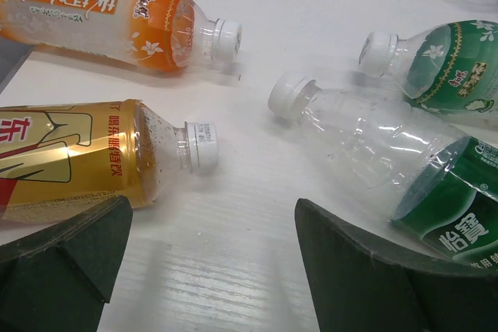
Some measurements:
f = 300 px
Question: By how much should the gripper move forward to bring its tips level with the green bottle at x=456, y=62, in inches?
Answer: 3.8

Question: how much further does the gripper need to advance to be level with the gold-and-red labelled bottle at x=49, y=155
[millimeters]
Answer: 17

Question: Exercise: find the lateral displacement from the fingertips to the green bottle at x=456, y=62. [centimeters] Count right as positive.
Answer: 15.7

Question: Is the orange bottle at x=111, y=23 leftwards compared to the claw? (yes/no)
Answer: Yes

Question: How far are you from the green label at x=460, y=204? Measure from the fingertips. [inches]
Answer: 4.9

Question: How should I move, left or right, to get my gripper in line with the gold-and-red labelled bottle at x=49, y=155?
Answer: left

